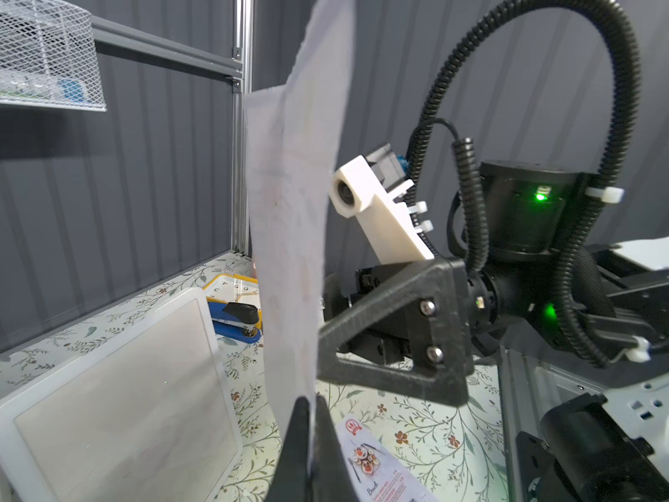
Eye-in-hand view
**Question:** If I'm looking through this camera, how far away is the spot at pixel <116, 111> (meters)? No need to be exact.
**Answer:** 0.47 m or so.

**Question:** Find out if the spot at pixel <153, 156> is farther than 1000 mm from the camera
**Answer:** no

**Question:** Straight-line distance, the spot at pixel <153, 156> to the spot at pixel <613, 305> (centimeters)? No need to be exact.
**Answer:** Roughly 71 cm in a straight line.

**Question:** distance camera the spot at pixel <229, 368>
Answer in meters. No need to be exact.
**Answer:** The depth is 0.45 m.

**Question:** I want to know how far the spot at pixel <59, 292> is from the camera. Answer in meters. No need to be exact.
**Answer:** The spot at pixel <59, 292> sits about 0.46 m away.

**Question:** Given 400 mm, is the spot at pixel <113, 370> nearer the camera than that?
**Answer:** yes

